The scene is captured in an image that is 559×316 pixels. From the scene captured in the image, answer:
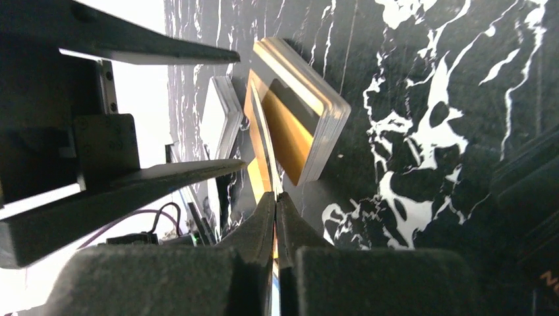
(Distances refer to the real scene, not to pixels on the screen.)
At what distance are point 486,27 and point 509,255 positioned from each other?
7.1 cm

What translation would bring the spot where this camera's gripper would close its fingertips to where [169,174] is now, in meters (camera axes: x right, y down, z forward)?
(-0.061, -0.011, 0.013)

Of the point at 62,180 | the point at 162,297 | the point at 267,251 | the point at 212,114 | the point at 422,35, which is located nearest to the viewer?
the point at 162,297

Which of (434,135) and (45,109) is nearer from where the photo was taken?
(434,135)

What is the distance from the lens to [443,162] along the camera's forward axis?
104mm

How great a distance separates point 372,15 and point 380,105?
3.9 cm

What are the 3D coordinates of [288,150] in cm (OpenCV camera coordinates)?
(0.5, -0.6, 16.4)

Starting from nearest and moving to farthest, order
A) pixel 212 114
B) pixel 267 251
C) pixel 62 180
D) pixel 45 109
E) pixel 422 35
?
pixel 267 251 → pixel 422 35 → pixel 45 109 → pixel 62 180 → pixel 212 114

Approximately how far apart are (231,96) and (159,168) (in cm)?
11.4

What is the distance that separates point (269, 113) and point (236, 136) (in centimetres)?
11.4

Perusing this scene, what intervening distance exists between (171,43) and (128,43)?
0.067 ft

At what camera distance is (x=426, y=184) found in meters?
0.111

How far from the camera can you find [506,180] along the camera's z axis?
7.7cm

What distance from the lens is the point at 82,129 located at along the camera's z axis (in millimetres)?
157

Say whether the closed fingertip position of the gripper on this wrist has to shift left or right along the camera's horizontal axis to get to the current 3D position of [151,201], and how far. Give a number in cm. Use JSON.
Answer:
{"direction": "left", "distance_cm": 6.9}

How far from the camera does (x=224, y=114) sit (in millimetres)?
258

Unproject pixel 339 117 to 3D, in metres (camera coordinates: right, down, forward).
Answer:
(0.030, -0.022, 0.142)

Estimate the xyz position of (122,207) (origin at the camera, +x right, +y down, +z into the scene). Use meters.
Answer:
(-0.082, 0.024, 0.147)

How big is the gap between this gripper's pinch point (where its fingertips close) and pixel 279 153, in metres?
0.034

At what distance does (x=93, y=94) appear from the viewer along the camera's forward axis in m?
0.179

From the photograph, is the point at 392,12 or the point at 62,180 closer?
the point at 392,12

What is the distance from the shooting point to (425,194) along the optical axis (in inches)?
4.41

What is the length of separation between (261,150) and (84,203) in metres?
0.100

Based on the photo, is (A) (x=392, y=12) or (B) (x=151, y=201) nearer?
(A) (x=392, y=12)

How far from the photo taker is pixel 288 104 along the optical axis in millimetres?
157

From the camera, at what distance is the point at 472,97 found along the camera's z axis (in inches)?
3.64

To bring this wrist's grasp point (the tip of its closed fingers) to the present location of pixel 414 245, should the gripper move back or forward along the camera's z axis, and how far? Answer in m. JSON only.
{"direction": "back", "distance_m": 0.030}
